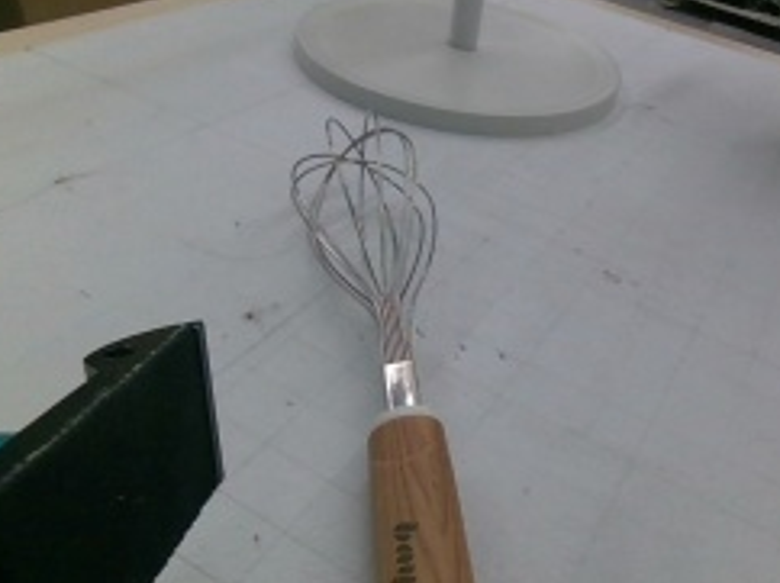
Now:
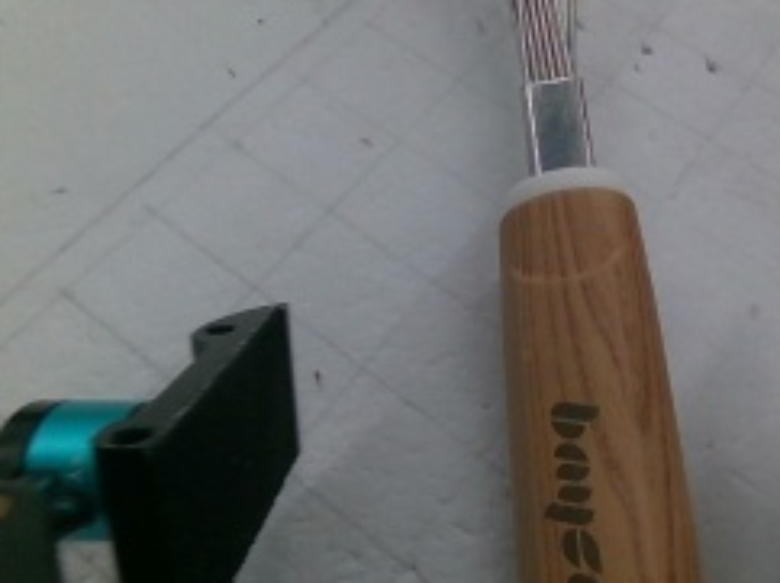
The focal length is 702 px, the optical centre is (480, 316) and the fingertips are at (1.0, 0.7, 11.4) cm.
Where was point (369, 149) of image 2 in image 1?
[291, 408]
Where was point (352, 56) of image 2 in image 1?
[282, 355]
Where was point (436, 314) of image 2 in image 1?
[331, 499]
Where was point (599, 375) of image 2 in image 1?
[419, 507]
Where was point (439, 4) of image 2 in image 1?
[336, 325]
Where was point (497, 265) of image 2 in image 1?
[369, 470]
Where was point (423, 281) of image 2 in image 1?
[323, 481]
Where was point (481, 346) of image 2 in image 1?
[359, 516]
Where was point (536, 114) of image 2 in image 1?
[390, 380]
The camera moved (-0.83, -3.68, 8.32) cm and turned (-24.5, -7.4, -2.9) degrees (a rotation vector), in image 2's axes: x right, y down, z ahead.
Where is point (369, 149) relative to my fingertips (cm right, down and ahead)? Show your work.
In image 1: (291, 408)
Lens distortion: small
Corrected for the turn = (291, 408) rotated by (24.5, 7.4, 2.9) degrees = (385, 94)
Disparity in y = 94 - 149 = -55 px
Pixels from centre = 94 - 316 = -222 px
Depth = (focal length * move down - pixels from centre * move ahead) / disparity = (702 * (-3.68) - (-222) * 8.32) / (-55) = (-2583.36 - (-1847.04)) / (-55) = -736.32 / (-55) = 13.4 cm
Right of the camera = (x - centre x) * depth / focal length = (369 - 480) * 13.4 / 702 = -2.1 cm
Down from the camera = (y - centre y) * depth / focal length = (149 - 316) * 13.4 / 702 = -3.2 cm
Offset = (right, down, depth) - fingertips = (-2.1, -3.2, 13.4) - (1.0, 0.7, 11.4) = (-3.1, -3.9, 2.0) cm
Between the fingers? no
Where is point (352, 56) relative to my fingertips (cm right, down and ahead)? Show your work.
In image 1: (282, 355)
Lens distortion: small
Corrected for the turn = (282, 355) rotated by (24.5, 7.4, 2.9) degrees = (374, 37)
Disparity in x = 374 - 352 = 22 px
Pixels from centre = 374 - 480 = -106 px
Depth = (focal length * move right - pixels from centre * move ahead) / disparity = (702 * (-0.83) - (-106) * 8.32) / 22 = (-582.66 - (-881.92)) / 22 = 299.26 / 22 = 13.6 cm
Right of the camera = (x - centre x) * depth / focal length = (352 - 480) * 13.6 / 702 = -2.5 cm
Down from the camera = (y - centre y) * depth / focal length = (56 - 316) * 13.6 / 702 = -5.0 cm
Offset = (right, down, depth) - fingertips = (-2.5, -5.0, 13.6) - (1.0, 0.7, 11.4) = (-3.5, -5.7, 2.2) cm
Between the fingers? no
